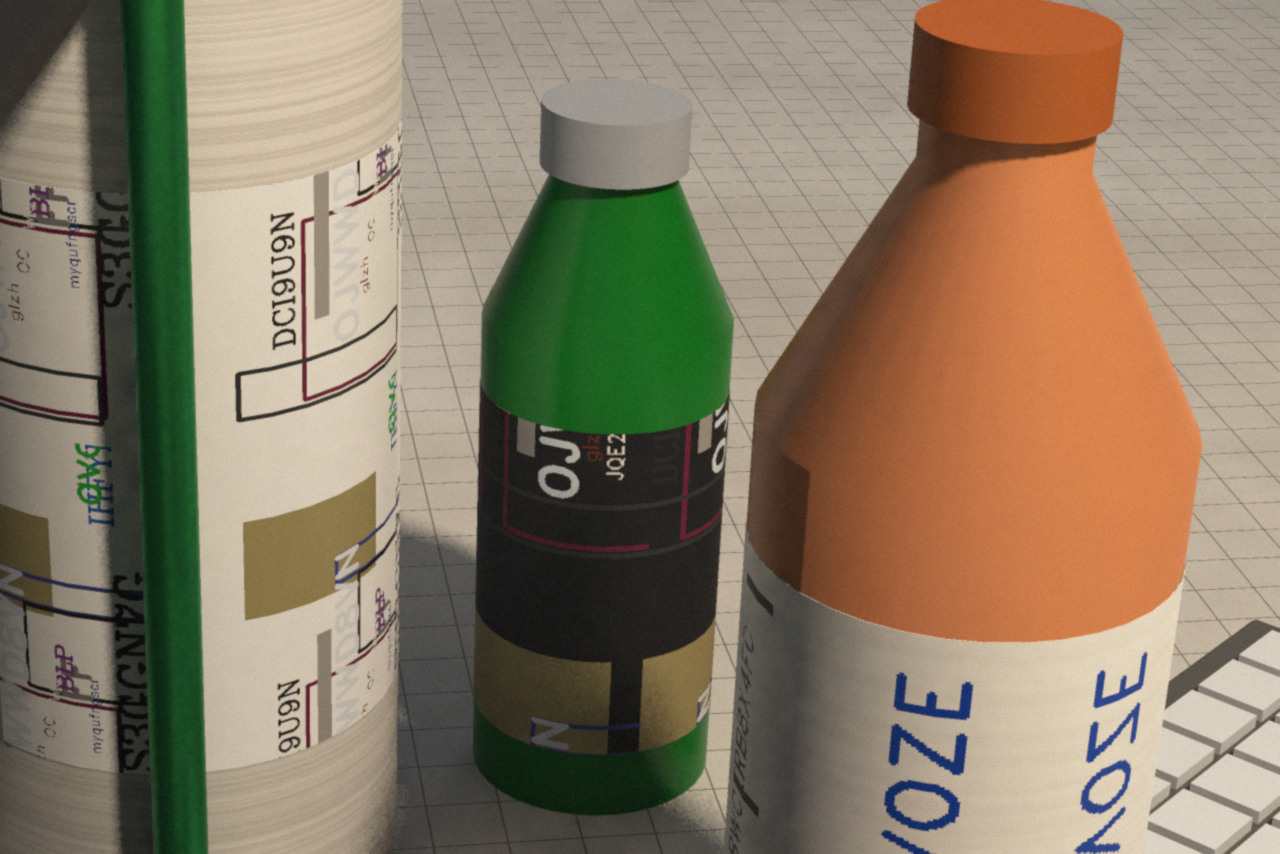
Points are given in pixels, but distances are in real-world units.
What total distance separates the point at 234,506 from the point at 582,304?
3.32 inches

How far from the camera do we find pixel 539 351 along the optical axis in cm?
52.1

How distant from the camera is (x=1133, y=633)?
393 mm

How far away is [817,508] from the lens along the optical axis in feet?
1.273

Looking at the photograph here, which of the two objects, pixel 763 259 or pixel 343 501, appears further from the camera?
pixel 763 259

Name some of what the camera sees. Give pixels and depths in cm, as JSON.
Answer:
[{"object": "bottle", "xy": [601, 467], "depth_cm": 52.7}]

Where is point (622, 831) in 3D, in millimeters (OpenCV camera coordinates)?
(-4, 85, 556)

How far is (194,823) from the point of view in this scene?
1.597ft

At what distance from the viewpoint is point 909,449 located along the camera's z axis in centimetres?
37.9

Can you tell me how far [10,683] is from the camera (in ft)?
1.626

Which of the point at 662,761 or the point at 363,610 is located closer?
the point at 363,610

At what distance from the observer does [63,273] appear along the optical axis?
17.87 inches

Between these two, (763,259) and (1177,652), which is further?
(763,259)

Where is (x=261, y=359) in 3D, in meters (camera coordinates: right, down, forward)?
(-0.067, -0.012, 0.466)

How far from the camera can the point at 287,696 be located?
0.497m

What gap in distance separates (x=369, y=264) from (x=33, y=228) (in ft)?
0.201

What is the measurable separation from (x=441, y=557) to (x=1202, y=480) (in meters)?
0.215

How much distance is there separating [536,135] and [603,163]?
467mm
